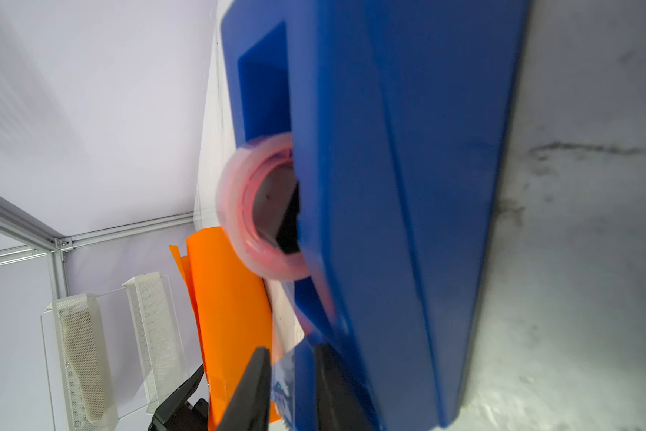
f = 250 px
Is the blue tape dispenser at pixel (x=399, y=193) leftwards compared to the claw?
nope
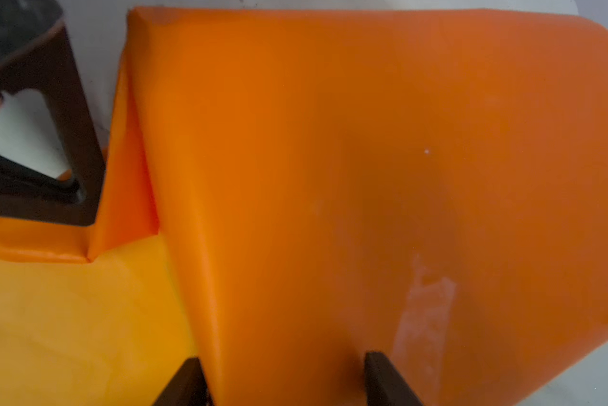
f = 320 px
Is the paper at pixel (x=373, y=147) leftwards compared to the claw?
nope
